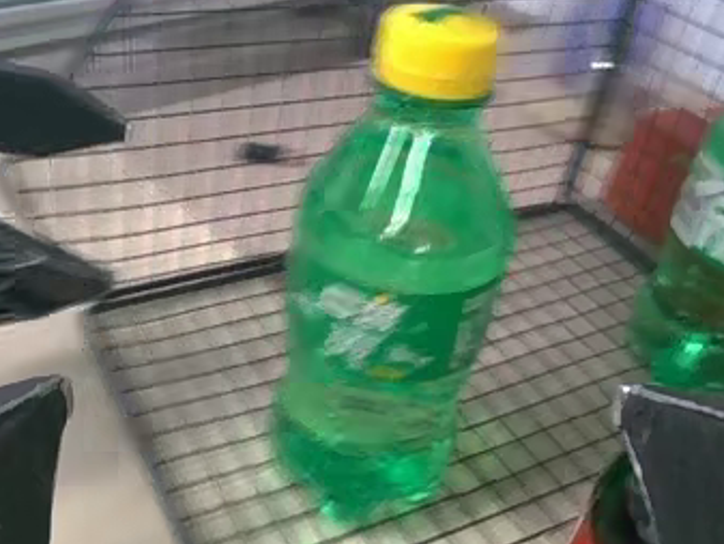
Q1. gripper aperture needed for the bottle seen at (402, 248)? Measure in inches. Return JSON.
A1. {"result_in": 2.3}

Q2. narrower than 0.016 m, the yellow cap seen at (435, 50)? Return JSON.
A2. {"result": false}

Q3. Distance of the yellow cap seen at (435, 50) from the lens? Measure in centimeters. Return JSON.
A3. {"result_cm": 20.1}

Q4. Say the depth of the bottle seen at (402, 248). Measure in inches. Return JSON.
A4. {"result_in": 8.6}

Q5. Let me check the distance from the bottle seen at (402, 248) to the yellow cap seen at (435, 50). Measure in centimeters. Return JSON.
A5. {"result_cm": 4.9}

